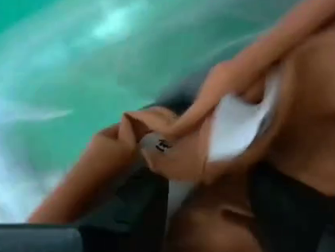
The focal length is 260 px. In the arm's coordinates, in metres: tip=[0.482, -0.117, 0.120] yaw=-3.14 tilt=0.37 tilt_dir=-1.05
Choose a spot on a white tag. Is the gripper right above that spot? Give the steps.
White tag: pixel (233, 126)
Where the gripper would land: (207, 174)
Gap right in the picture ≈ 0.011 m
Gap up in the picture ≈ 0.021 m
Picture right, in the arm's axes = (cos(yaw), sin(yaw)) = (cos(-3.14), sin(-3.14)) = (-1.000, -0.002)
Picture up, in the arm's axes = (-sin(yaw), cos(yaw)) = (0.002, -1.000)
Move = gap right × picture right + gap up × picture up = 0.011 × (-1.000, -0.002) + 0.021 × (0.002, -1.000) = (-0.011, -0.021) m
New position = tip + move = (0.482, -0.117) + (-0.011, -0.021) = (0.471, -0.138) m
Length of the move = √((-0.011)² + (-0.021)²) = 0.024 m
Lined up (within 0.02 m)? 0.024 ≥ 0.02, so no
